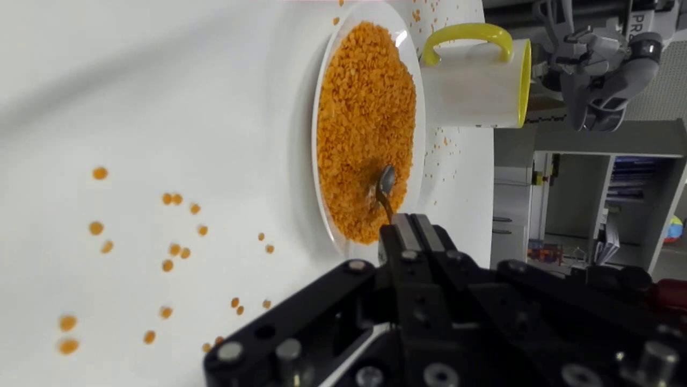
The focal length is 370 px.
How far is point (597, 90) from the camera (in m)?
1.134
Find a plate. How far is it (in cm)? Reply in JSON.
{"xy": [387, 20], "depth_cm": 26.4}
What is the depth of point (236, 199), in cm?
17.2
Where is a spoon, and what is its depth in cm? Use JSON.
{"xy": [387, 178], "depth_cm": 27.8}
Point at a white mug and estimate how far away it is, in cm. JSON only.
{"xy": [475, 85], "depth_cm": 33.5}
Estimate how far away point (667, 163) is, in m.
2.050
